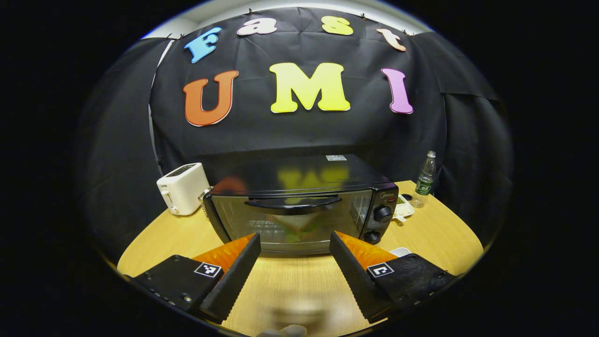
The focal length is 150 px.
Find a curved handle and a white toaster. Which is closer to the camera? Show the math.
Curved handle: pixel (279, 206), depth ~ 18.9 cm
White toaster: pixel (184, 184), depth ~ 37.4 cm
Comparison: 18.9 < 37.4
Answer: curved handle
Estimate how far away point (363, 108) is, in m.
0.54
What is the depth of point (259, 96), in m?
0.52
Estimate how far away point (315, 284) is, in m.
0.20
